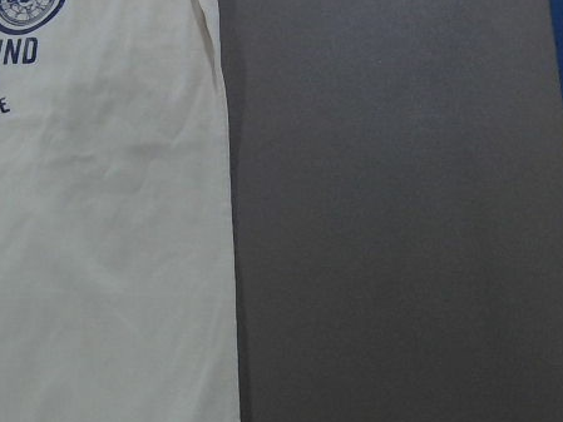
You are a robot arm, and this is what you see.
How far into the scene is the surface at <469, 326>, counting from the camera, in millimeters?
283 mm

I want to know how far the surface at <240, 346> is from the surface at <469, 326>. I need it in millimeters.
109 mm

Need depth of the surface at <357, 150> from the camera. I need it in millimeters.
305 mm

How far away from the viewer does the surface at <57, 77> sit, in millimeters?
317 mm

What's the distance from my viewpoint to the surface at <240, 346>, in millimeters?
283 mm

Camera-to-surface at <179, 219> range, in millimeters?
298 mm

Not the pixel distance, the real one: how far is the surface at <83, 346> from the surface at <357, 150>, in millimeters?
170 mm

Give the depth of the surface at <110, 65> relative to the camera. I need it in millimeters.
320 mm

